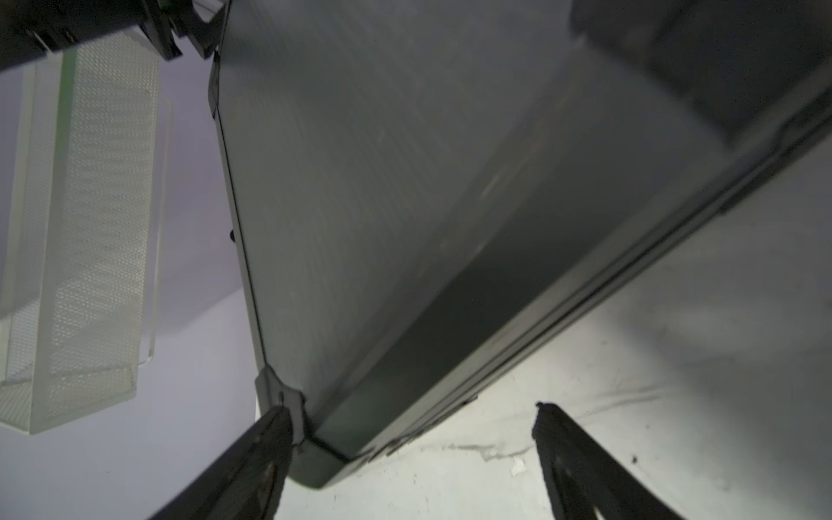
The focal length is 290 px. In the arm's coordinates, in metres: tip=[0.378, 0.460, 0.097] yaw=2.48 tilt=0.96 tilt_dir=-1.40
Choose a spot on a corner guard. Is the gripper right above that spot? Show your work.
Corner guard: at (281, 392)
Spot straight below the gripper: (412, 422)
Gap right in the image ≈ -0.051 m
Gap up in the image ≈ 0.002 m
Image right, in the arm's axes = (cos(yaw), sin(yaw)) = (cos(2.48), sin(2.48)) = (-0.789, 0.614)
Image up, in the arm's axes = (-sin(yaw), cos(yaw)) = (-0.614, -0.789)
Move = gap right × image right + gap up × image up = -0.051 × (-0.789, 0.614) + 0.002 × (-0.614, -0.789) = (0.039, -0.033) m
Goal = tip + move = (0.378, 0.460) + (0.039, -0.033) = (0.417, 0.427) m
Length of the move = √(0.039² + (-0.033)²) = 0.051 m
Lined up (within 0.02 m)? 0.051 ≥ 0.02, so no
